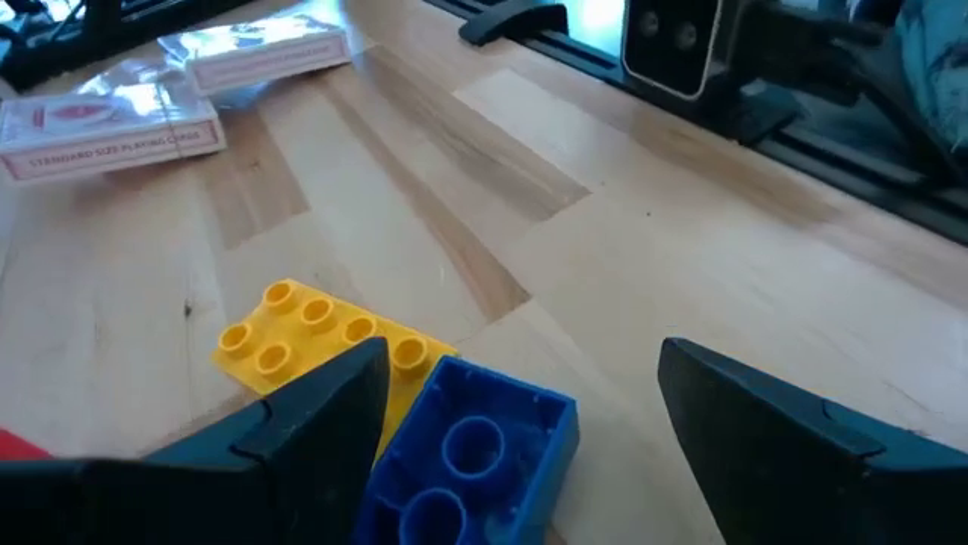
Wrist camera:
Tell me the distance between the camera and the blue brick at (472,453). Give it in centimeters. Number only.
10.2
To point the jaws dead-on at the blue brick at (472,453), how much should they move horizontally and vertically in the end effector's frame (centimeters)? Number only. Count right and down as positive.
-1.3, 1.4
